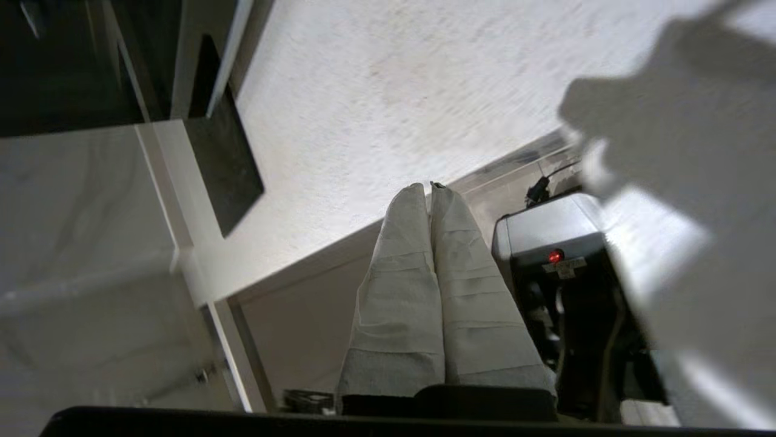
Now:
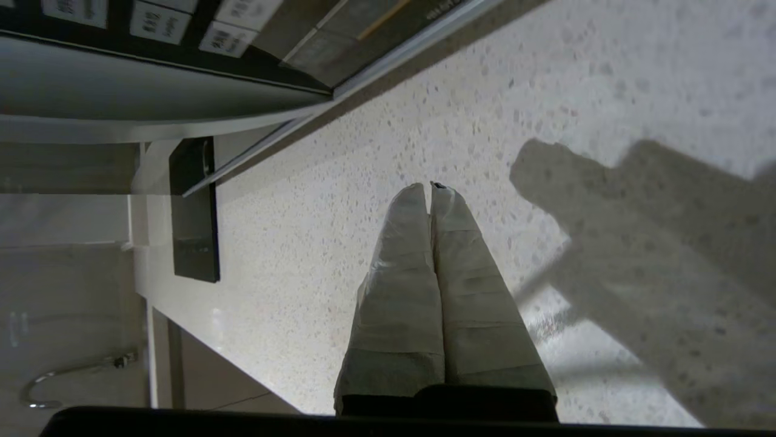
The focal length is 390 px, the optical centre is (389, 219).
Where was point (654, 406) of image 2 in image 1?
out of view
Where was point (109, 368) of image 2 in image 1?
[195, 385]
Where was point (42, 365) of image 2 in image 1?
[134, 395]
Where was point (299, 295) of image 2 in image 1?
[335, 97]
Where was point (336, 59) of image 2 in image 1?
out of view
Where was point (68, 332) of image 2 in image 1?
[147, 361]
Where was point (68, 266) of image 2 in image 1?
[129, 301]
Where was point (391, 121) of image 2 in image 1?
out of view
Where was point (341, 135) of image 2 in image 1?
out of view
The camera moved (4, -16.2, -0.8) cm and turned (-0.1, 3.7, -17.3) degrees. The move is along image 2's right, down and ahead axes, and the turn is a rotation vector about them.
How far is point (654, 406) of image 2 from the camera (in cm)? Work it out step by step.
In image 1: out of view, so can't triangulate
Estimated depth ≈ 11.6 cm
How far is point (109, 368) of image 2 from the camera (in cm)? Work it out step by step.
In image 1: (195, 385)
Lens distortion: small
Without the rotation = (195, 385) rotated by (0.1, -3.7, 17.3) degrees = (120, 319)
Parallax in y = 319 − 368 = -49 px
Pixels from centre = 319 − 219 = 100 px
Depth = (focal length × move down − pixels from centre × move ahead) / parallax = (390 × (-16.2) − 100 × (-0.8)) / (-49) = (-6318 − (-80)) / (-49) = -6238 / (-49) = 127.3 cm
